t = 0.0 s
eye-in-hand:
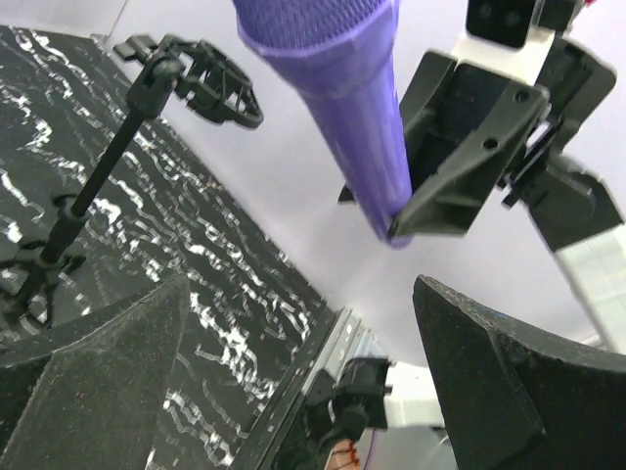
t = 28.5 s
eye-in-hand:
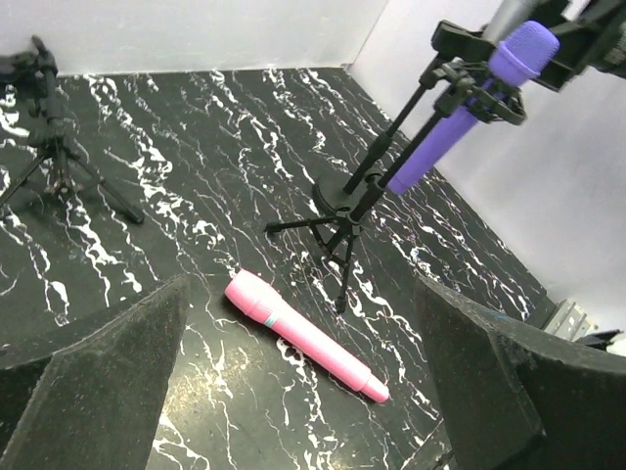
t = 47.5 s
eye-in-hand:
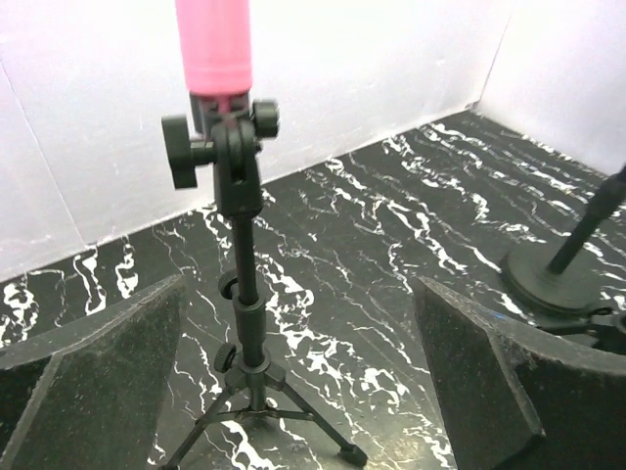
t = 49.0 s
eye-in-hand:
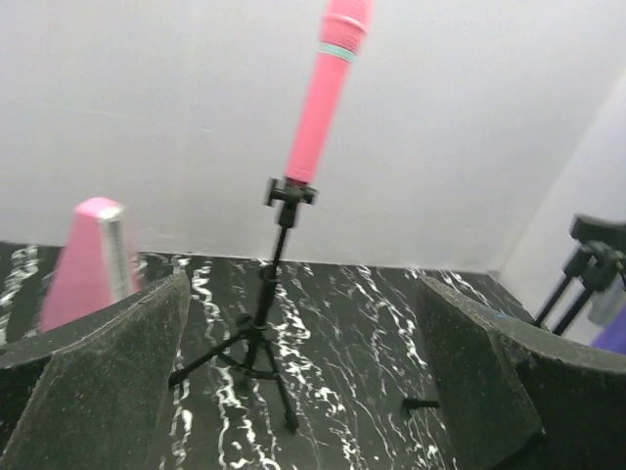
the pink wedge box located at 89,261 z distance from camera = 41 cm
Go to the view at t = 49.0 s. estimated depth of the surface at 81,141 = 57 cm
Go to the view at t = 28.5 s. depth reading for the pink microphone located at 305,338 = 45 cm
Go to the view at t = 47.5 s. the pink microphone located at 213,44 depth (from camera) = 17 cm
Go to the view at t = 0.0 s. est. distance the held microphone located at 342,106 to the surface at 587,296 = 34 cm
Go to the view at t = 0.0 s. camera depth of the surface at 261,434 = 49 cm
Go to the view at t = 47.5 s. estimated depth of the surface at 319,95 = 55 cm
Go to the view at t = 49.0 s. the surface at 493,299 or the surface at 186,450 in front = the surface at 186,450
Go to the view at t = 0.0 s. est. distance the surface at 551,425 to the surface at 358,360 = 47 cm
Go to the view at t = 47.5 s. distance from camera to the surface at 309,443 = 32 cm
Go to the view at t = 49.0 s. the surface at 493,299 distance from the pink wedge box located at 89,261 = 81 cm
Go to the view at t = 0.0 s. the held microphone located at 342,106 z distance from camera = 13 cm
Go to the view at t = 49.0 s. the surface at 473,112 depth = 74 cm
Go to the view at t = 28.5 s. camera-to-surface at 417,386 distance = 51 cm
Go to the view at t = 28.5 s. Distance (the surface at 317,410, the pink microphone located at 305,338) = 8 cm
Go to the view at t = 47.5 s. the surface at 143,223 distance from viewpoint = 49 cm
